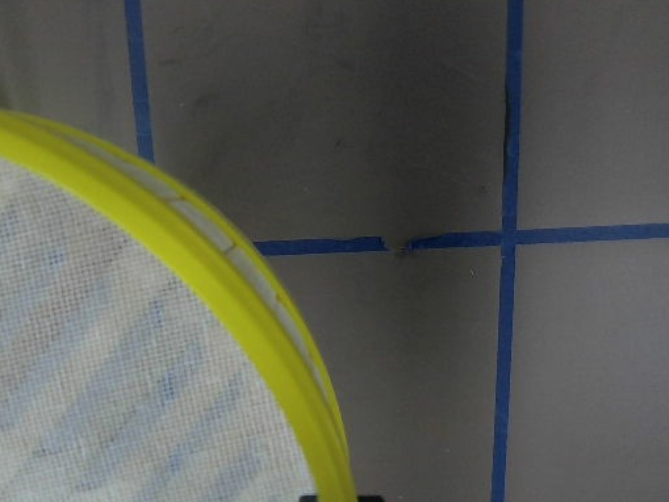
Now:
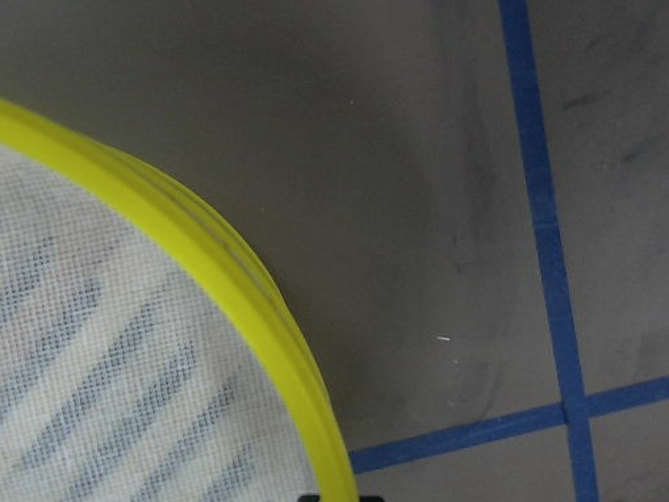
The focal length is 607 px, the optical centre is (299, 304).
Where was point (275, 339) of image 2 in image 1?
moved
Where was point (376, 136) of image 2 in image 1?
[43, 59]
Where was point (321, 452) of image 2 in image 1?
moved
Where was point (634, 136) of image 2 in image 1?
[200, 89]
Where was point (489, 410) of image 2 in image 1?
hidden
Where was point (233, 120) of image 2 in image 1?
out of view
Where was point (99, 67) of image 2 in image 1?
out of view
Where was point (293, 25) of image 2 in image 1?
out of view
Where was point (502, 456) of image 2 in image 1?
hidden
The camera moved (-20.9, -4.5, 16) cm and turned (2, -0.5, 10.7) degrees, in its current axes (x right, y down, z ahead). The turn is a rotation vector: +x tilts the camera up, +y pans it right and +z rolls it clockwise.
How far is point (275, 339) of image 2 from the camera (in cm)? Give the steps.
In image 1: it moved, so can't triangulate
Depth by eye ≈ 11.0 cm
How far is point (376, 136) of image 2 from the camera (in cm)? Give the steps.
In image 1: (43, 59)
Lens distortion: small
Corrected for the turn = (43, 59) rotated by (-2, 0.5, -10.7) degrees = (14, 134)
Shift in x = 14 - 376 = -362 px
Pixels from centre = 14 - 299 = -285 px
Depth = (focal length · move right - pixels from centre · move ahead) / shift = (607 · (-20.9) - (-285) · 16) / (-362) = (-12686.3 - (-4560)) / (-362) = -8126.3 / (-362) = 22.4 cm
